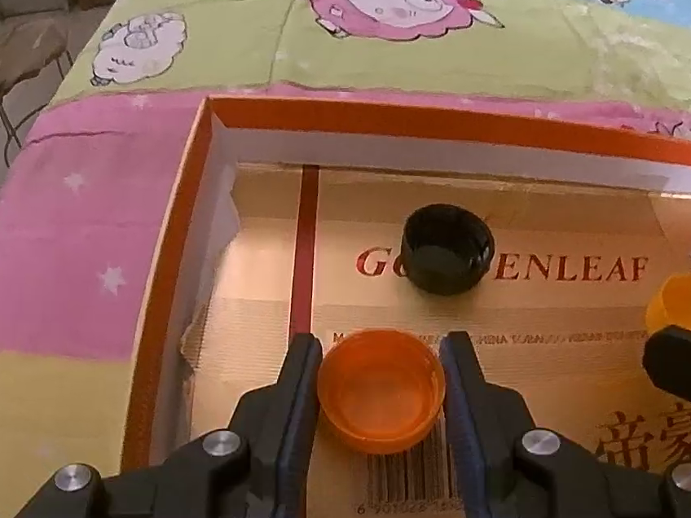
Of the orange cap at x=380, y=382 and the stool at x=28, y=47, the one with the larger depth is the stool.
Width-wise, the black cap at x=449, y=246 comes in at 3 centimeters.
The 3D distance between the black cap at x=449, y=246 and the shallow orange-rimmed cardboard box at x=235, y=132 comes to 9 centimeters.
